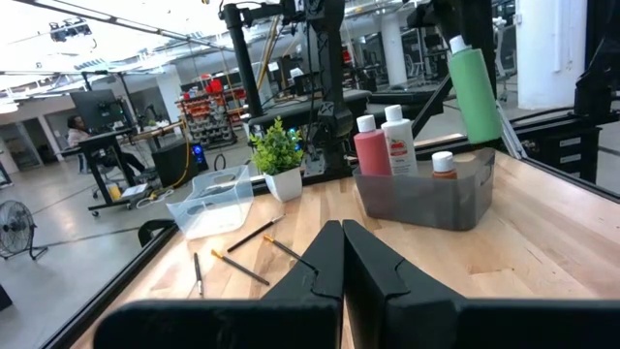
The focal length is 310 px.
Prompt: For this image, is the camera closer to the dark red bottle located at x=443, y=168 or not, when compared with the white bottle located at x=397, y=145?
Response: Yes.

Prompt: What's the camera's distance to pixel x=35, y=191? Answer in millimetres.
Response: 4368 mm.

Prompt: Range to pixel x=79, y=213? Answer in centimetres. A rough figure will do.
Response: 400 cm.

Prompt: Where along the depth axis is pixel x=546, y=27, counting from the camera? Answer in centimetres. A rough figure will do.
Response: 313 cm.

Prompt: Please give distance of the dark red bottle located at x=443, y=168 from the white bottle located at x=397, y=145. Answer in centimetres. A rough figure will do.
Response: 11 cm.

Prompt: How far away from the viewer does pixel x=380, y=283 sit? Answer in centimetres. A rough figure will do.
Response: 6 cm.

